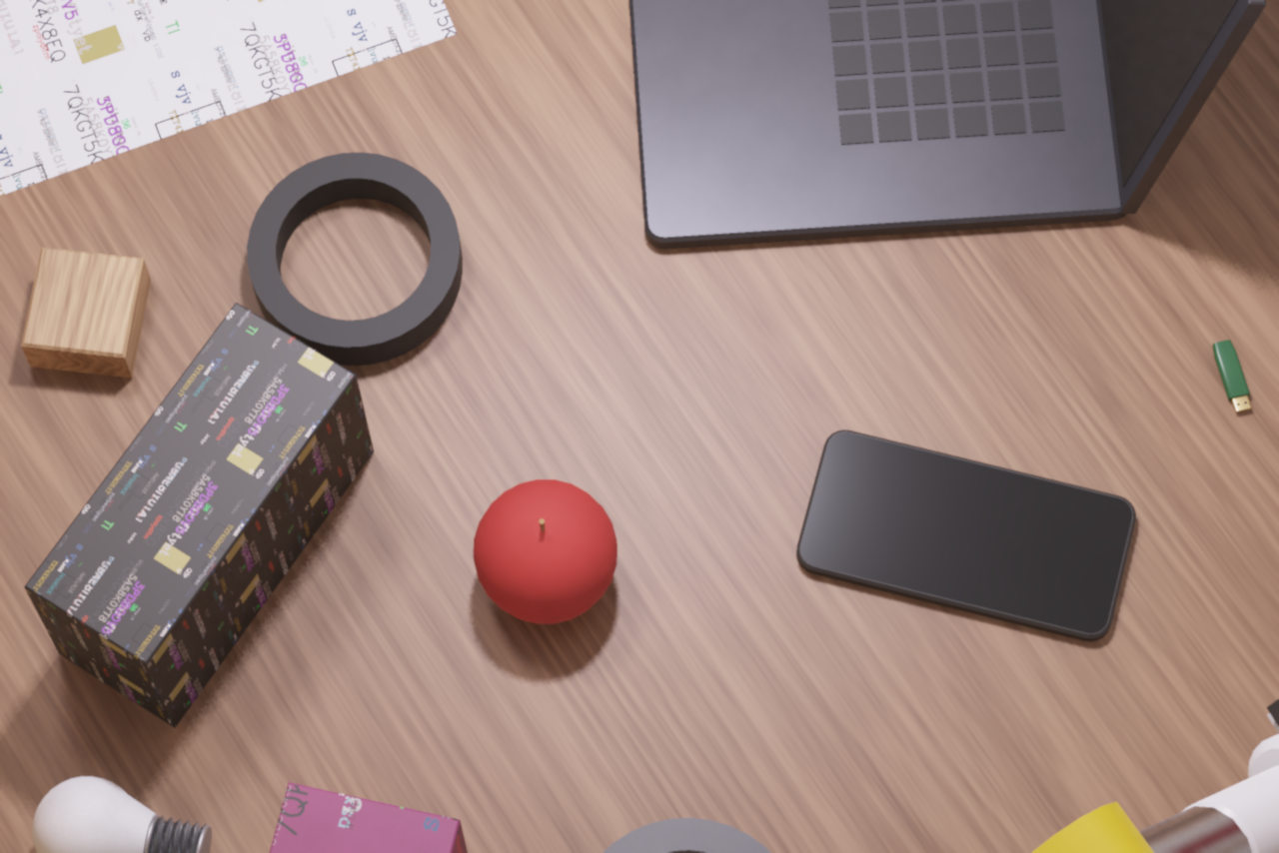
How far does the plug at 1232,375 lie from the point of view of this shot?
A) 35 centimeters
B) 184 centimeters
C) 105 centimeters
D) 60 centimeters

B)

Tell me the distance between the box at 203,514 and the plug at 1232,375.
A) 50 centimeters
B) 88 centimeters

A)

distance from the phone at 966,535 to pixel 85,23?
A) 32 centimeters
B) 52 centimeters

B)

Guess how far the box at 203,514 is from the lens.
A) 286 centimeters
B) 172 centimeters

B)

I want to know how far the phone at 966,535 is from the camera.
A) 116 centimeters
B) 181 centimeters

B)

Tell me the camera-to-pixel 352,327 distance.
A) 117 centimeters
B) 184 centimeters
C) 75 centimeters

B)

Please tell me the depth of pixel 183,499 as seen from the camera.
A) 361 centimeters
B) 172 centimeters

B)

